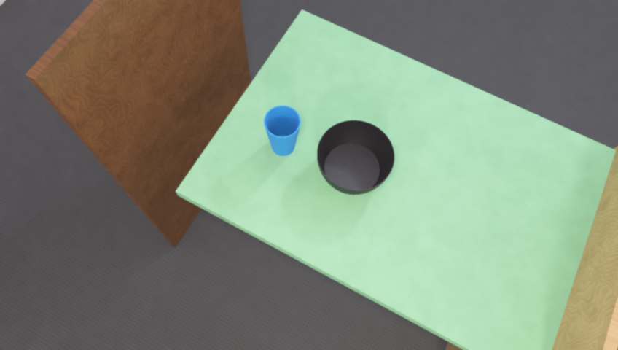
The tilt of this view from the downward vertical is 23°.
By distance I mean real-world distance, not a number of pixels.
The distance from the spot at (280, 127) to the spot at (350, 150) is 164 mm.
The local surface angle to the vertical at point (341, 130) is 13°.
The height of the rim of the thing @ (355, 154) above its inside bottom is 71 mm.
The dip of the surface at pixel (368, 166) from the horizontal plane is 0°.
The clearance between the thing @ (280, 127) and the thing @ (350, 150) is 47 mm.
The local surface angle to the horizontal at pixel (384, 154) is 72°.
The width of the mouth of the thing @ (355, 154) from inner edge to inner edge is 159 mm.
